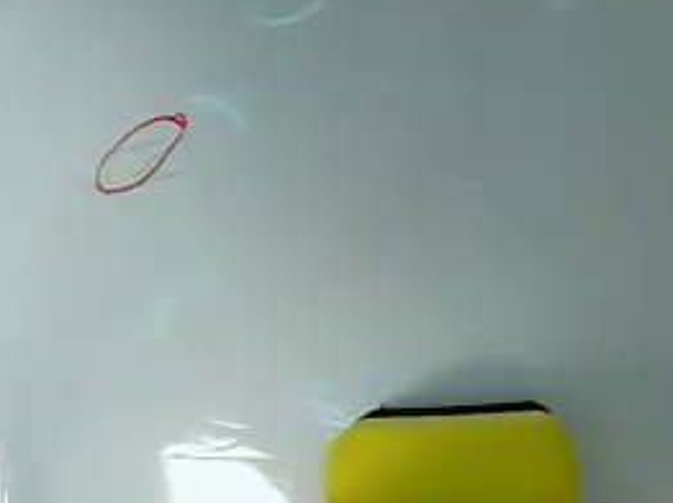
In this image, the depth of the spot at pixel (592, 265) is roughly 11.7 centimetres.
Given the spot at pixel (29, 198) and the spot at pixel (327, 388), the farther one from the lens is the spot at pixel (29, 198).
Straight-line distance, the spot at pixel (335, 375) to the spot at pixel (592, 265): 6.7 centimetres.
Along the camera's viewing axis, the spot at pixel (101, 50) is 17.5 centimetres out.
